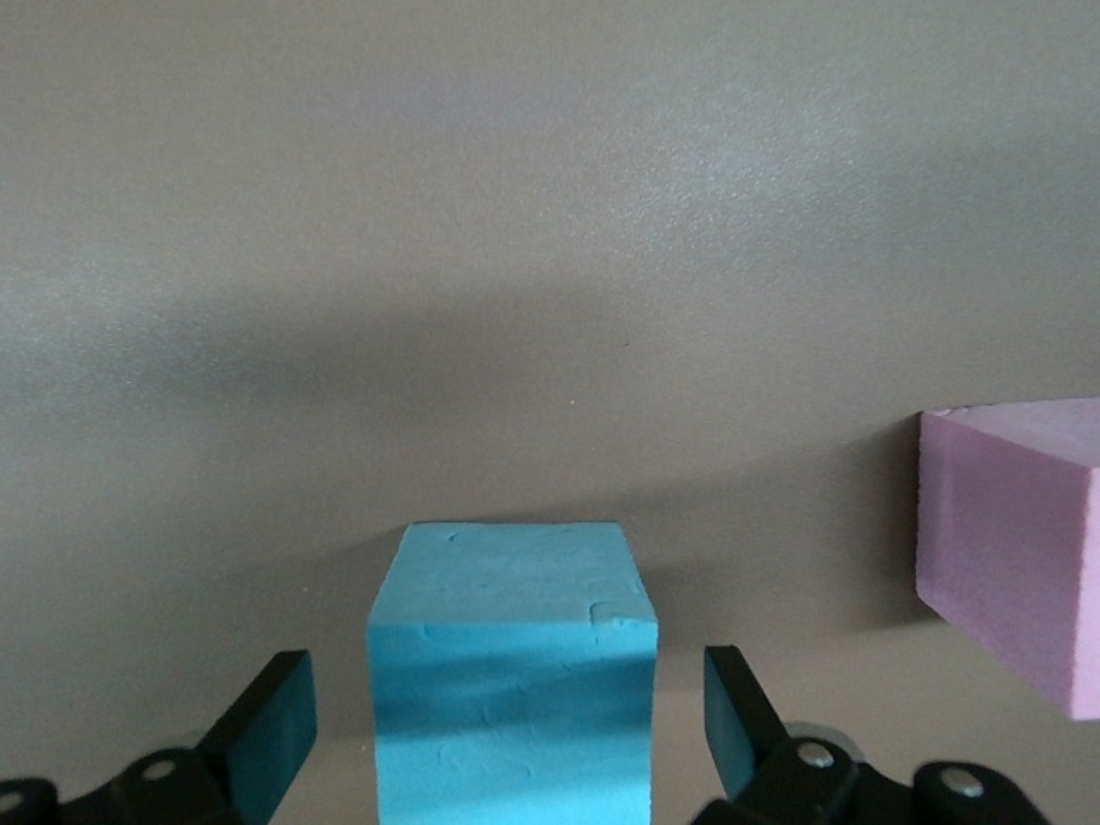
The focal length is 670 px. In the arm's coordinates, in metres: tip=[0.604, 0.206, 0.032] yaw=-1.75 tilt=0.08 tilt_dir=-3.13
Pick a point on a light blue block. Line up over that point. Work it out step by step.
Light blue block: at (514, 672)
Spot straight below the gripper: (510, 657)
Offset right in the image ≈ 0.002 m
Offset up in the image ≈ 0.011 m (as if seen from straight overhead; perspective puts the point's pixel below the landing spot)
Image right, in the arm's axes = (cos(yaw), sin(yaw)) = (cos(-1.75), sin(-1.75)) = (-0.178, -0.984)
Image up, in the arm's axes = (-sin(yaw), cos(yaw)) = (0.984, -0.178)
Move = offset right × image right + offset up × image up = 0.002 × (-0.178, -0.984) + 0.011 × (0.984, -0.178) = (0.010, -0.004) m
Target = tip + move = (0.604, 0.206) + (0.010, -0.004) = (0.614, 0.202) m
Distance to move = √(0.010² + (-0.004)²) = 0.011 m
Already lined up (within 0.02 m)? 0.011 < 0.02, so yes
